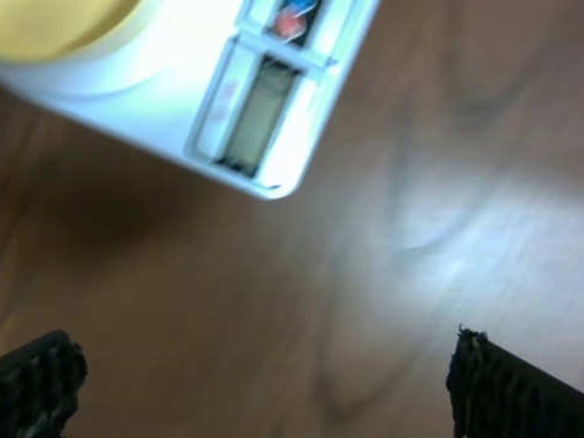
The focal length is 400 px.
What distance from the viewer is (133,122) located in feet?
0.673

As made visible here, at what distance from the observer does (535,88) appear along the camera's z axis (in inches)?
9.46

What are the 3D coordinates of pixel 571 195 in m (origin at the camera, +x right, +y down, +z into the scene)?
(0.170, -0.014, 0.249)

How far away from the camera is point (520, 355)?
26.1cm

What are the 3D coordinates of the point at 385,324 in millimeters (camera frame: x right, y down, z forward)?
(58, 67, 253)

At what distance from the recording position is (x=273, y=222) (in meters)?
0.240

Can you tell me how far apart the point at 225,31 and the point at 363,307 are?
0.587ft

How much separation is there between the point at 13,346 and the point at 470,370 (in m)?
0.267

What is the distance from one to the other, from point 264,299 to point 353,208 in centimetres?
7.9

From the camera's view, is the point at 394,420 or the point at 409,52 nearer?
the point at 409,52

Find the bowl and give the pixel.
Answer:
[24, 26]

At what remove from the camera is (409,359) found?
0.843 ft

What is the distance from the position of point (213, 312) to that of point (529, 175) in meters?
0.211

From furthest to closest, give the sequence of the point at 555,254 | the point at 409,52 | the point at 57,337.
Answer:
the point at 555,254 → the point at 409,52 → the point at 57,337

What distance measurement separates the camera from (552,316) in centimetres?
25.9

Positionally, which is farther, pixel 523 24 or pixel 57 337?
pixel 523 24

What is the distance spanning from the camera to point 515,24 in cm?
23.5

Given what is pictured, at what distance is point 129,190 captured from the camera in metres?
0.232

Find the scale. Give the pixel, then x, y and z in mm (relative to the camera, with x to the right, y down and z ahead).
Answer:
(183,85), at (-58, -70, 205)
